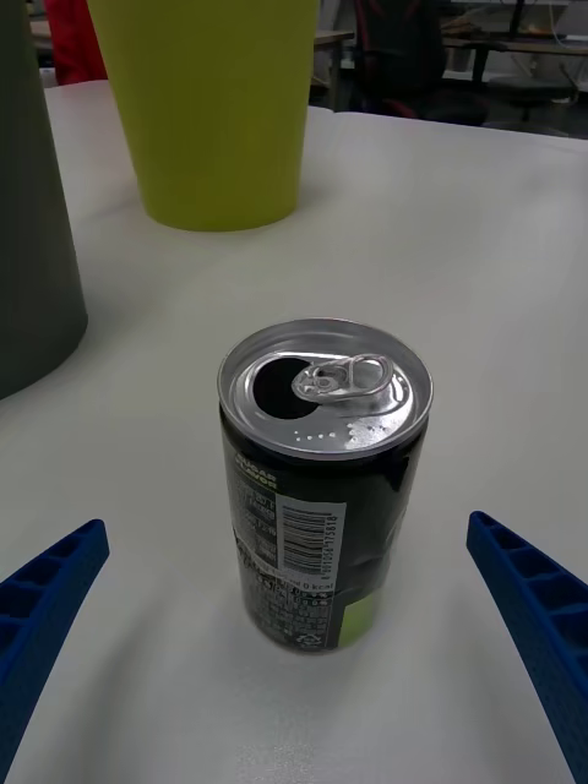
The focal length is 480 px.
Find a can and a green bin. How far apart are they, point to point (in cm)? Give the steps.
Can: pixel (324, 479), depth ≈ 10.3 cm
Green bin: pixel (208, 103), depth ≈ 37.0 cm
Offset across the image ≈ 25.4 cm
Depth offset = 37.0 - 10.3 = 26.7 cm
Straight-line distance = sqrt(offset across the image^2 + depth offset^2) = sqrt(25.4^2 + 26.7^2) = 36.9 cm
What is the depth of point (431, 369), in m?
0.289
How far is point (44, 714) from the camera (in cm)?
15.4
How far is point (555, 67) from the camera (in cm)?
324.6
